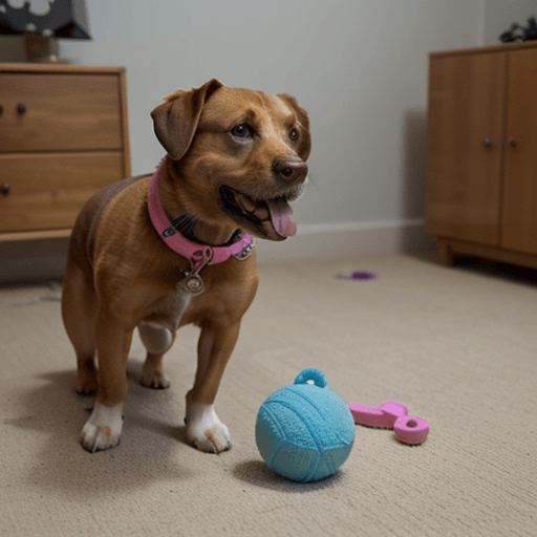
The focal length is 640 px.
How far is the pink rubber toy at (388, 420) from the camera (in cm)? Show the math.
Edge pixels: (348, 405), (427, 437)
Actual size ≈ 17.4 cm
Size in the image = √((427 - 348)² + (437 - 405)²) = 85 px
Distance from the camera = focal length × actual size / size in the image = 640 × 17.4 / 85 = 131.0 cm
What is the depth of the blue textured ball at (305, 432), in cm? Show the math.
Edge pixels: (272, 393), (334, 474)
Actual size ≈ 16.9 cm
Size in the image = √((334 - 272)² + (474 - 393)²) = 102 px
Distance from the camera = focal length × actual size / size in the image = 640 × 16.9 / 102 = 106.0 cm
